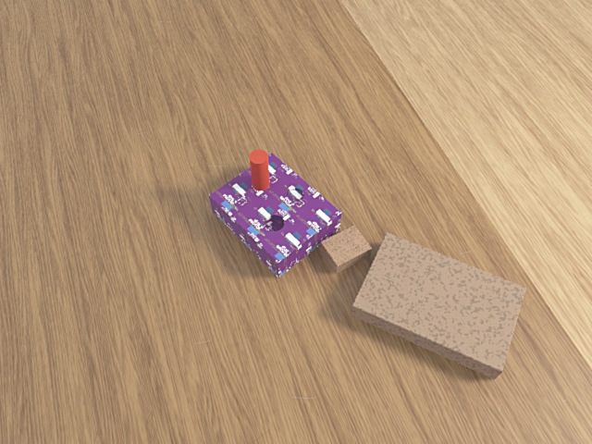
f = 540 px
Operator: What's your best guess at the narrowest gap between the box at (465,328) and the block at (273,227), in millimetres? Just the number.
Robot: 59
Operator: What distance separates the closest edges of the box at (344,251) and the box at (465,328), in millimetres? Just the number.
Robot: 9
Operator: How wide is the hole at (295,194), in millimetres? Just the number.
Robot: 21
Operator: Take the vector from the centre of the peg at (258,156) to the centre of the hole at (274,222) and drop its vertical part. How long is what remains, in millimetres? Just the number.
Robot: 62
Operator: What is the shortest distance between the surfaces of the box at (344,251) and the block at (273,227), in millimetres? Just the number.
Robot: 5
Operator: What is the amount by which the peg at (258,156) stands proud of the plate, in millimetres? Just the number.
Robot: 54
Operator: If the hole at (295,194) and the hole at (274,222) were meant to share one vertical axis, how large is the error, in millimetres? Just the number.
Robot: 49
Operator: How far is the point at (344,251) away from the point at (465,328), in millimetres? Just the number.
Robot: 164
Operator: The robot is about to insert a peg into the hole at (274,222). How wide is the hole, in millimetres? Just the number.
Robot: 24
